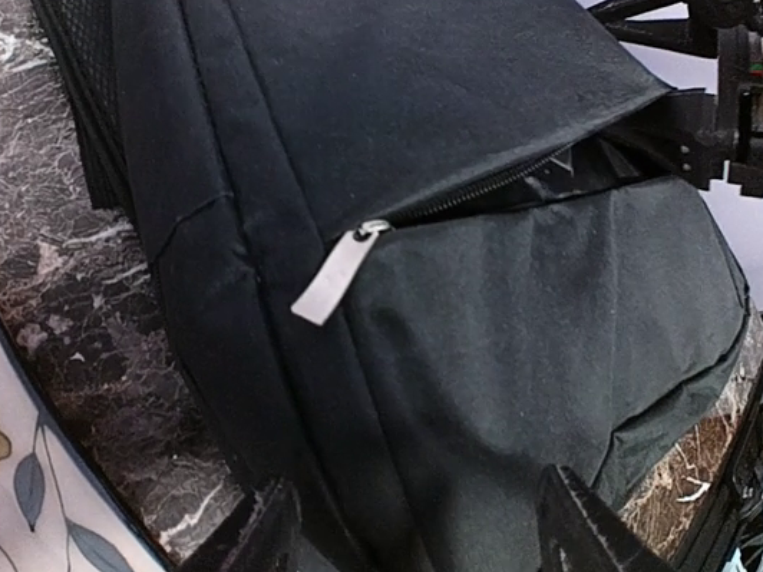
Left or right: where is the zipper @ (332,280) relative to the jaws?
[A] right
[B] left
B
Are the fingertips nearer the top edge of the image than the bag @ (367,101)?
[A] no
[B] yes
A
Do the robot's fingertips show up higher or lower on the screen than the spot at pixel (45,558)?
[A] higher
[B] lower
A
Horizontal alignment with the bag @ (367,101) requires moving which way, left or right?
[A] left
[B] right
A
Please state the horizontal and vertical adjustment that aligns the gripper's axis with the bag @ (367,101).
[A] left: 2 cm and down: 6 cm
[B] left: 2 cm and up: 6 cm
B
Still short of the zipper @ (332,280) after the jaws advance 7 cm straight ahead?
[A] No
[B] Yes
A
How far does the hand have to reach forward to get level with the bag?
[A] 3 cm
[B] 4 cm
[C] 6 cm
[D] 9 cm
D
